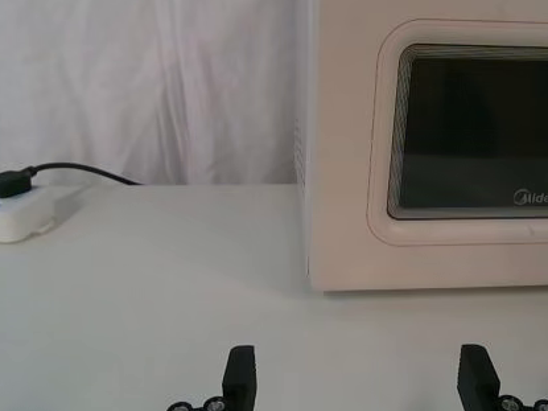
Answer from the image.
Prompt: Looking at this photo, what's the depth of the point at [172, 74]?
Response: approximately 25.5 in

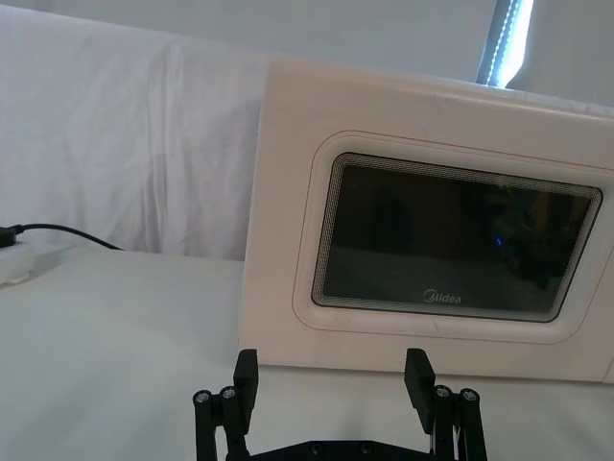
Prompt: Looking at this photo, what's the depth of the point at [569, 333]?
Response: approximately 13.5 in

